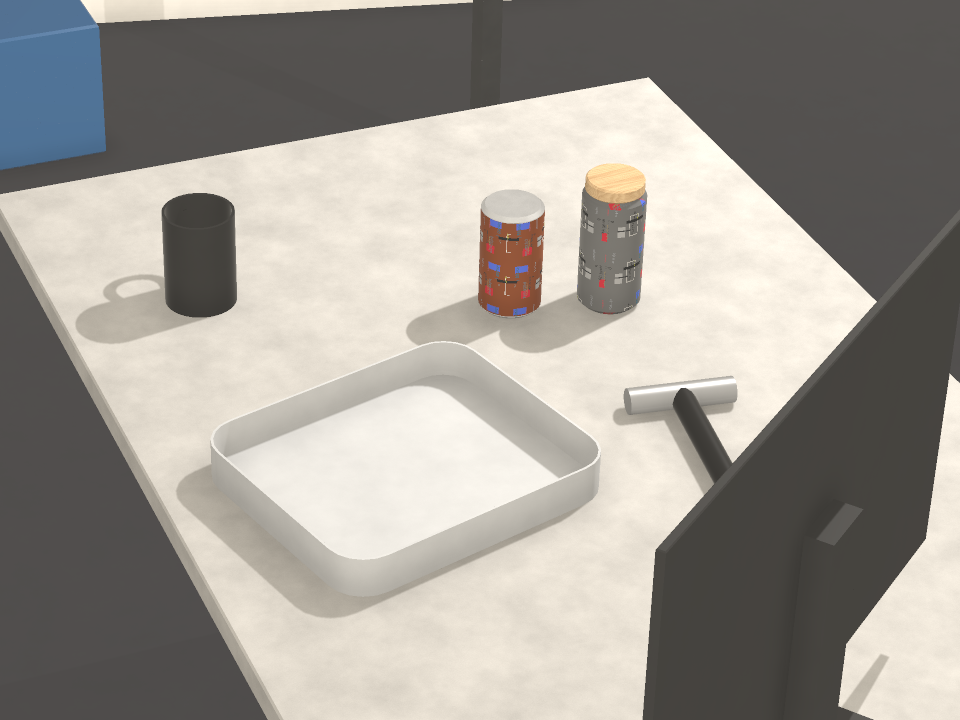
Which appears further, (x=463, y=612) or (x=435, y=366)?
(x=435, y=366)

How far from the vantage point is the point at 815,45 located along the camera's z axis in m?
5.015

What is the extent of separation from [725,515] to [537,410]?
76.3 cm

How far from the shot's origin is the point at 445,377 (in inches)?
108.10

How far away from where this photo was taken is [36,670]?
11.409 ft

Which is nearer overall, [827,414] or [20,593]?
[827,414]

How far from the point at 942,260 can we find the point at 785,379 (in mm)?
587

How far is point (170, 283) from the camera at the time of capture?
2.826 metres

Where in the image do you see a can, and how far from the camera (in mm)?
(511, 253), 2799 mm

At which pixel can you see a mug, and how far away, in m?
(199, 254), 2.791 m

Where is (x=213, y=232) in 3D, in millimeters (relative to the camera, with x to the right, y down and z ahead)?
(-272, -130, 2782)

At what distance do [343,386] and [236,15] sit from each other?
249.1cm

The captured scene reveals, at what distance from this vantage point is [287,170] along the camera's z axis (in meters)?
3.097

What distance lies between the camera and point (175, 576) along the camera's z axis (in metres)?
3.647

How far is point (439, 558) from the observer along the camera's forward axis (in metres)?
2.481

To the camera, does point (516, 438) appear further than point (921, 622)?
Yes

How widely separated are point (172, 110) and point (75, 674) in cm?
151.9

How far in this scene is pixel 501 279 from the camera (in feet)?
9.244

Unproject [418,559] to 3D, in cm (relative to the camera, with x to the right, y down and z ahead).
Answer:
(-5.6, 18.0, 246.3)
